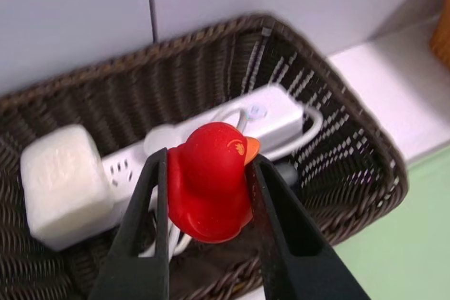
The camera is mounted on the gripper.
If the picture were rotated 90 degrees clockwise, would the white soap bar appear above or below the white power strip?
above
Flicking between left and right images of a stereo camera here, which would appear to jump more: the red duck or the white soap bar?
the red duck
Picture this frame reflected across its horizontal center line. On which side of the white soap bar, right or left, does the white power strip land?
right
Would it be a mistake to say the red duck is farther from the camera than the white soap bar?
yes
